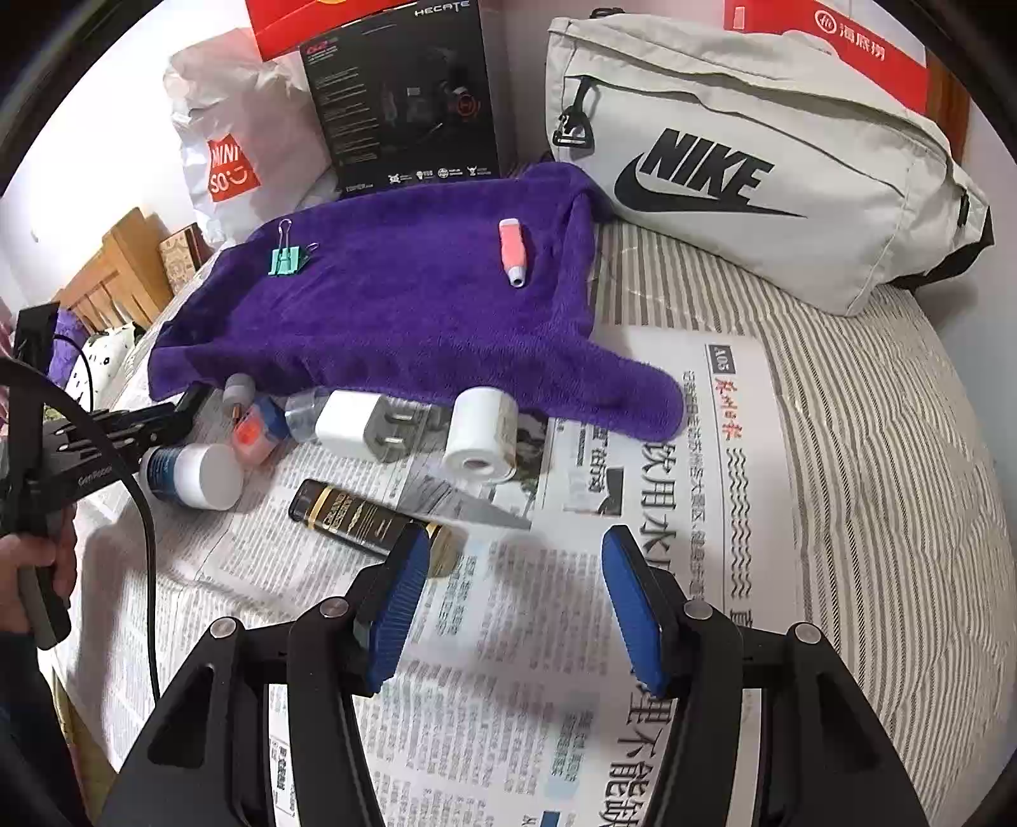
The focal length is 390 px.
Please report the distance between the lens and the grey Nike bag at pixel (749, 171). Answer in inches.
7.2
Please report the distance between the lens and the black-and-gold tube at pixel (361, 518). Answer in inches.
6.1
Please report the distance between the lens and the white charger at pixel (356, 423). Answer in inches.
6.5
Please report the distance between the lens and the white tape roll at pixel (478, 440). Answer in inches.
5.9
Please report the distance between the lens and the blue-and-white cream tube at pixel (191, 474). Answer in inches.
5.8
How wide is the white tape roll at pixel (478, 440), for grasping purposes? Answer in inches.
1.1
